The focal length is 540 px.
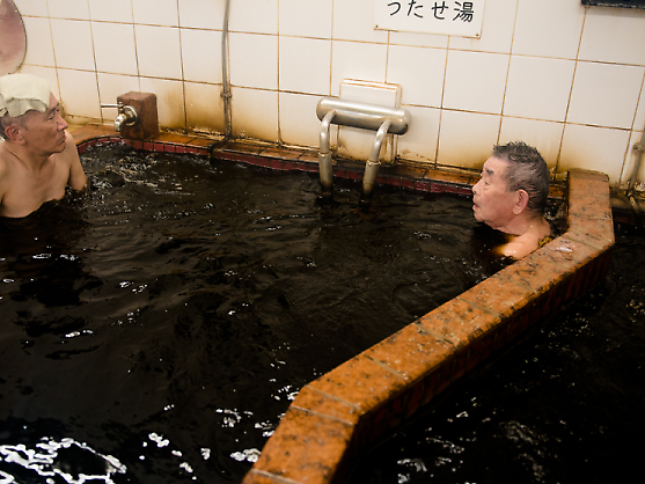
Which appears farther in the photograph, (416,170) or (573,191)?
(416,170)

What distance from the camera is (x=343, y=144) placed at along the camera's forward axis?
459 cm

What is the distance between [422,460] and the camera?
1916 millimetres

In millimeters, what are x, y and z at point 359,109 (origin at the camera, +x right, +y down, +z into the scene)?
(282, -1013, 4139)

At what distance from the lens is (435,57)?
13.5 ft

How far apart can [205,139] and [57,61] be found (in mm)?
1720

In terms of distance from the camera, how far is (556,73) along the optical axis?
3.87 meters

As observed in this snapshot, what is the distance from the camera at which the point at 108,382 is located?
2.22 m

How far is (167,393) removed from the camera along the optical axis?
218cm

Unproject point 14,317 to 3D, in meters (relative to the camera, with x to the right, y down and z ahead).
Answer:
(-1.50, 0.37, 2.58)

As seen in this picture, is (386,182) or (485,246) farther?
(386,182)

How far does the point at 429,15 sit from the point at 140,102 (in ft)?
8.30

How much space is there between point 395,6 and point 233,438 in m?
3.32

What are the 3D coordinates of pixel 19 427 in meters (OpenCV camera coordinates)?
(-1.15, 0.70, 2.01)

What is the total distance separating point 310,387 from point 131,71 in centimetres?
421

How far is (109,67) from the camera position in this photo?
5.06 metres

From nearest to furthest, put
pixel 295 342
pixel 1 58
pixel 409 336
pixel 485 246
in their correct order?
pixel 409 336, pixel 295 342, pixel 485 246, pixel 1 58

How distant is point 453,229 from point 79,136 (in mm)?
3424

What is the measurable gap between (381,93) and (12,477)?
3394 mm

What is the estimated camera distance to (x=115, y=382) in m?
2.22

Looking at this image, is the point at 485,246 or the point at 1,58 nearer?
the point at 485,246

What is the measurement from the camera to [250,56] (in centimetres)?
459

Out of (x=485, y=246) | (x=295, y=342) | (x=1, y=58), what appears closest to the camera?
(x=295, y=342)
